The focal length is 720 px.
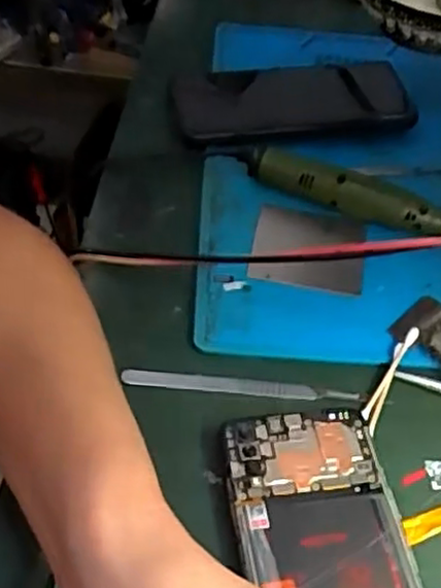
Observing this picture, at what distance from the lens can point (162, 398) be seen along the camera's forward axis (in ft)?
1.163

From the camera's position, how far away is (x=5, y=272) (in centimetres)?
32.3

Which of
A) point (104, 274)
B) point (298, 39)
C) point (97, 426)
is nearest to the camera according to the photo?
point (97, 426)

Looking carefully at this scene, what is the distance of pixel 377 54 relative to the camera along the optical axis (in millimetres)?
605

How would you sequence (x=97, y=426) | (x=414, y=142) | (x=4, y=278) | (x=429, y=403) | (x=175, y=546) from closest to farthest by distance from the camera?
(x=175, y=546), (x=97, y=426), (x=4, y=278), (x=429, y=403), (x=414, y=142)

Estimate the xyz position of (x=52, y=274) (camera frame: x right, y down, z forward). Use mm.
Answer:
(-74, -7, 325)

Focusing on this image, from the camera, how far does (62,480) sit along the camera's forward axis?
0.236m

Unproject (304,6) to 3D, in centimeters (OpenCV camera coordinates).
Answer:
(7.3, -24.3, 65.5)

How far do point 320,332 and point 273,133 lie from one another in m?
0.176

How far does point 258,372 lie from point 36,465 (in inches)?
5.69

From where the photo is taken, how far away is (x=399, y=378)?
371mm

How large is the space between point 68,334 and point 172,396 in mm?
79

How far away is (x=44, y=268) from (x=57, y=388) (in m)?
0.079

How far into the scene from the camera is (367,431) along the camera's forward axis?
1.108ft

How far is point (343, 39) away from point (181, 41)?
0.466 ft

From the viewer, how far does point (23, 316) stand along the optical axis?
0.303 meters

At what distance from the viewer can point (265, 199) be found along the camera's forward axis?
471mm

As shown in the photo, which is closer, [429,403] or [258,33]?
[429,403]

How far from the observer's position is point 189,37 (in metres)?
0.665

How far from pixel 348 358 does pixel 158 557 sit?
20.5cm

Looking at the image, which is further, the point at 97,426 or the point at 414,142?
the point at 414,142

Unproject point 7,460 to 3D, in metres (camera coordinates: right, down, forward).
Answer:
(-0.083, 0.066, 0.278)

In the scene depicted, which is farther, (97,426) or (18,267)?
(18,267)
